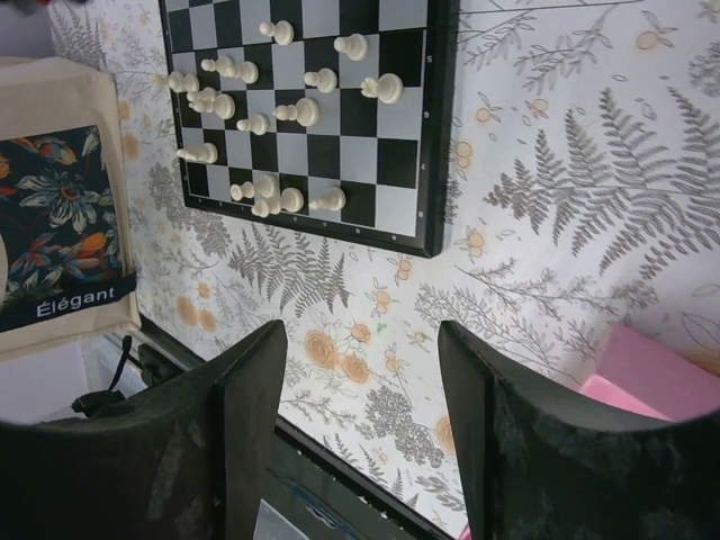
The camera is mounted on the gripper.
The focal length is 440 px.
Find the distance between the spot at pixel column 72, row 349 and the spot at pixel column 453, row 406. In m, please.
Around 0.858 meters, point to point.
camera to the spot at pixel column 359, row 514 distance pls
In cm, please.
It's about 46.0 centimeters away.
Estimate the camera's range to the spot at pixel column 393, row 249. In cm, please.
The depth is 31.9 centimeters.
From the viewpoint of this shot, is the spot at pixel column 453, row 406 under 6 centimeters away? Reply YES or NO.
NO
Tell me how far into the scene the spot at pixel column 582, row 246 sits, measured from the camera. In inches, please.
Roughly 10.3 inches.
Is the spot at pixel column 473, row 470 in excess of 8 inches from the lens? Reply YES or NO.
NO
